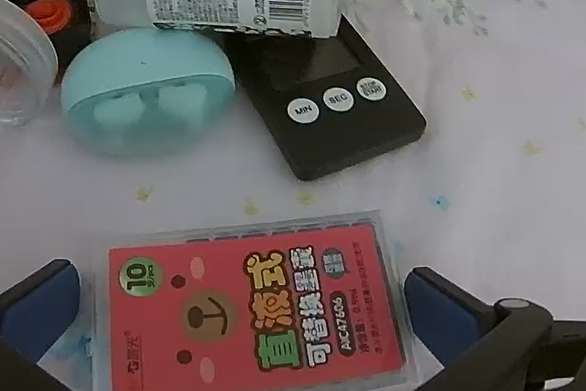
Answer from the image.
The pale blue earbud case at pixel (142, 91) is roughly 0.06 m across.
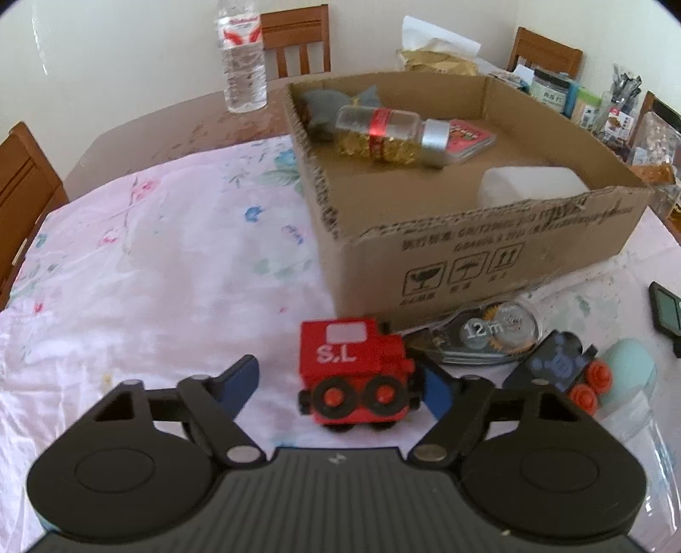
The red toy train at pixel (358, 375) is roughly 0.05 m across.
